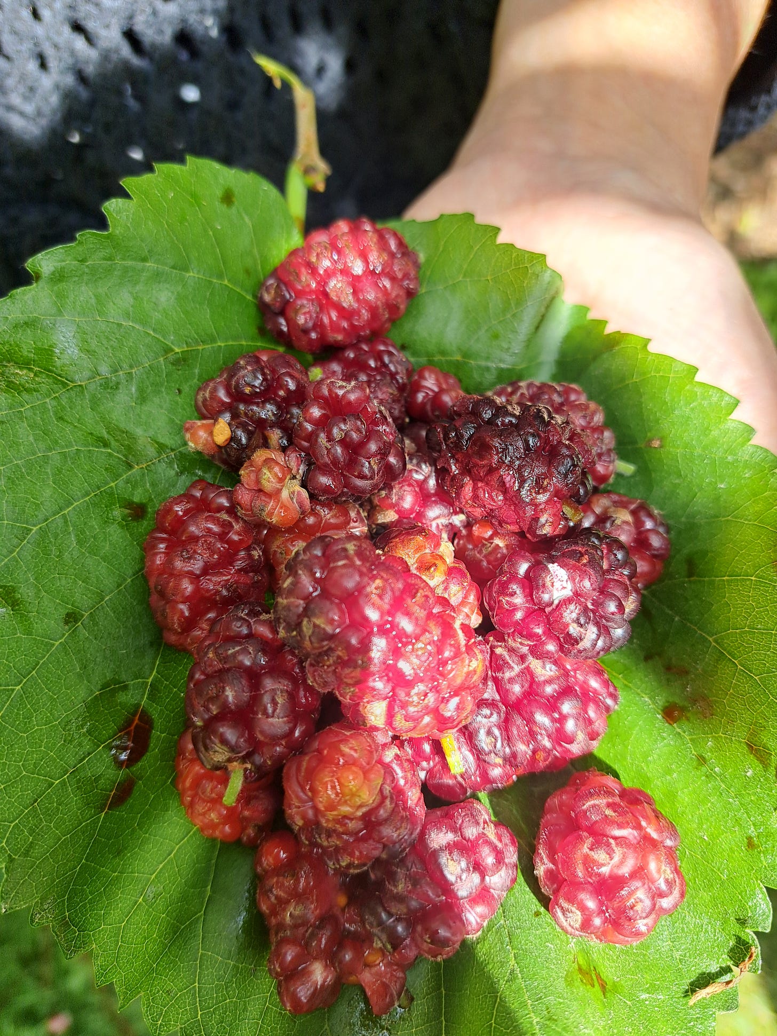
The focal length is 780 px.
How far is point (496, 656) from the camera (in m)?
0.10
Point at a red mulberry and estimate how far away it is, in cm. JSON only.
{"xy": [380, 637], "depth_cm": 8.0}
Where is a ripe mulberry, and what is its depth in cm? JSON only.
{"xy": [521, 722], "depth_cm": 9.4}
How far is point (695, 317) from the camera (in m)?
0.13
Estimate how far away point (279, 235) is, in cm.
12.3
